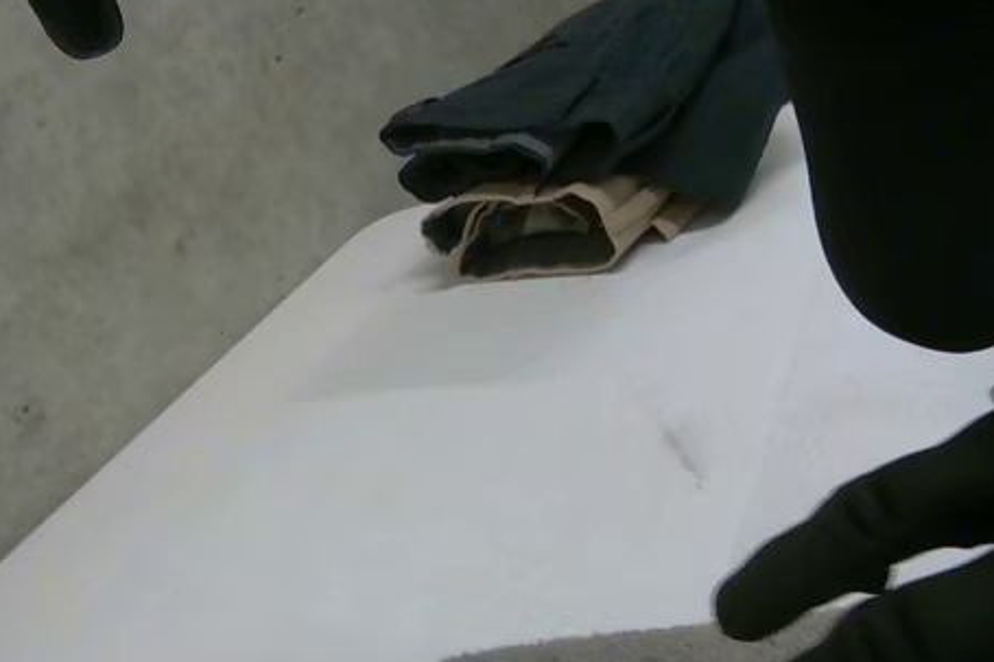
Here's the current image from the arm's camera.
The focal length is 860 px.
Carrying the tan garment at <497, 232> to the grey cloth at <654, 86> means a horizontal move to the right in the frame.
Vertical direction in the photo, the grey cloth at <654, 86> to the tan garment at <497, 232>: down.
